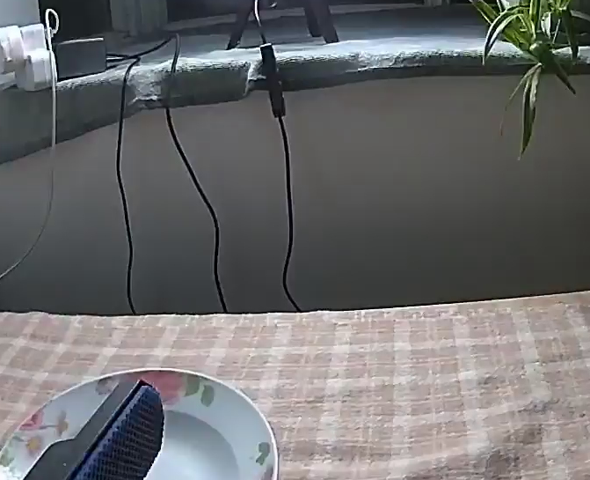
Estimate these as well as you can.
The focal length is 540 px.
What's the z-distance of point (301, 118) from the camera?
51.1 cm.

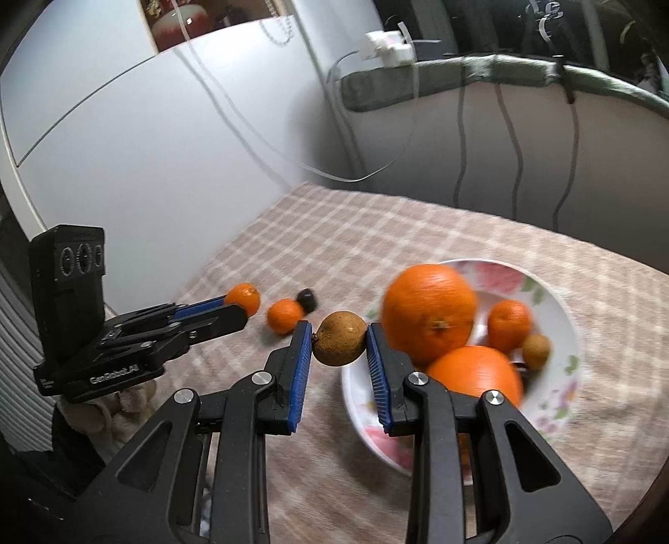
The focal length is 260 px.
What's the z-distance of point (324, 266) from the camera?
31.6 cm.

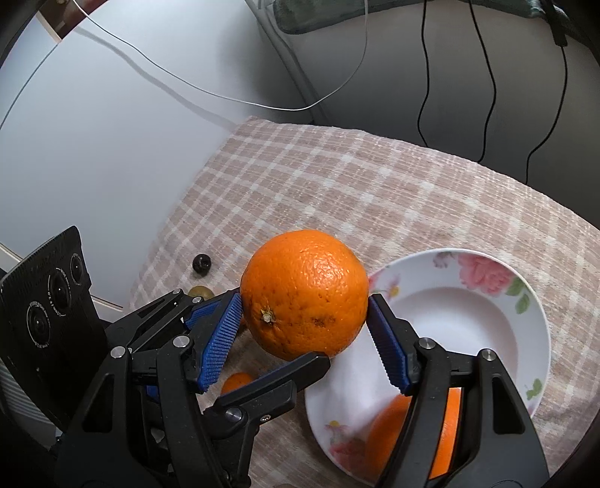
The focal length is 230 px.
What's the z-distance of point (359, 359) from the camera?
14.7 cm.

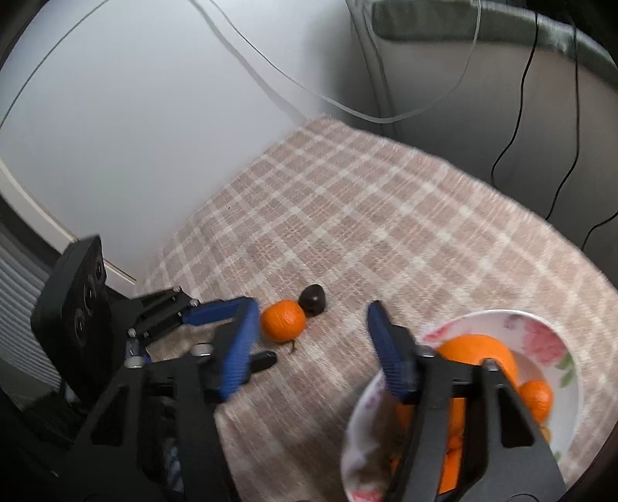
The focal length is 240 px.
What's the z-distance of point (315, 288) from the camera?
19.8 cm.

